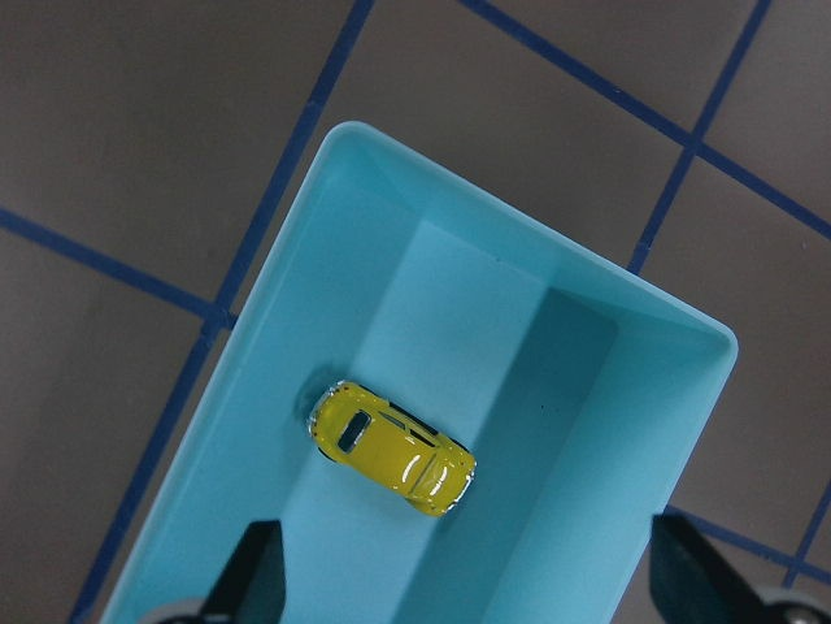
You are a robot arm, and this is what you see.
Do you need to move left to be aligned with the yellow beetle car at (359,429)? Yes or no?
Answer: yes
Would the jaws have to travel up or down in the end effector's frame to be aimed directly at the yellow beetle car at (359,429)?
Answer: down
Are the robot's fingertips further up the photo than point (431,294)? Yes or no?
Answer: no
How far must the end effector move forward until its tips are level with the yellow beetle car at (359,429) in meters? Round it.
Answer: 0.19 m
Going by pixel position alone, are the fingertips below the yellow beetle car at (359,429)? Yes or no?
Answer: yes
